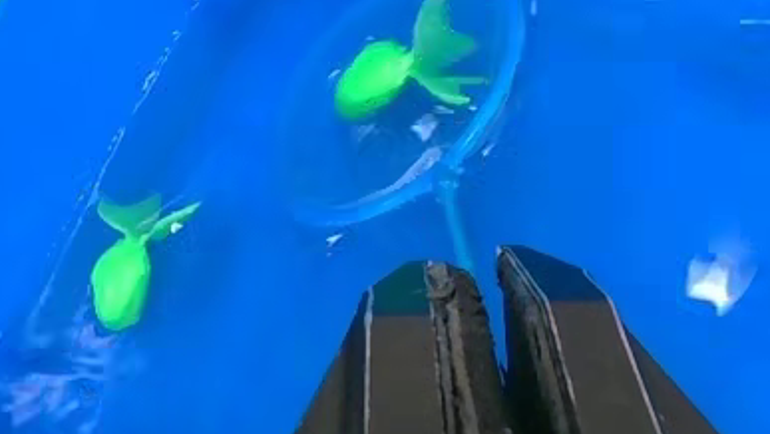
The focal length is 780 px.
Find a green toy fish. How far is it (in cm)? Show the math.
Position in the image: (124, 269)
Endpoints: (138, 319), (148, 198)
Apparent size = √((148 - 138)² + (319 - 198)²) = 121 px
Physical size ≈ 3.4 cm
Depth = focal length × physical size / apparent size = 780 × 3.4 / 121 = 21.9 cm
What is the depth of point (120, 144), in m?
0.225
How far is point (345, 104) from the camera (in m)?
0.188
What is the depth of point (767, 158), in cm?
14.4
